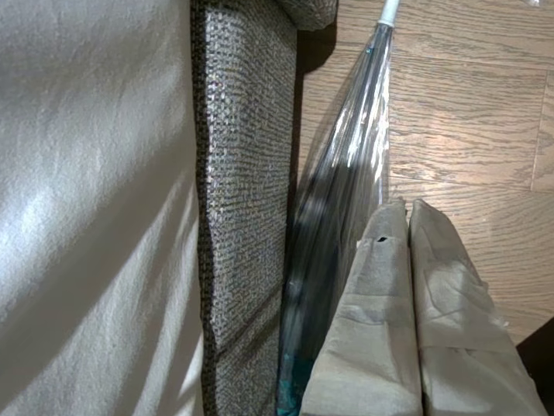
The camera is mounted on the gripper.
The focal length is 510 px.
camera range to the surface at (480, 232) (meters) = 0.543
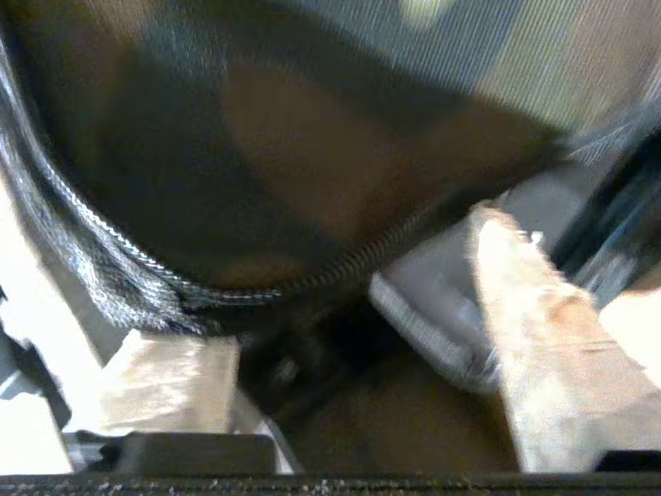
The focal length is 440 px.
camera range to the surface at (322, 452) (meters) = 0.296
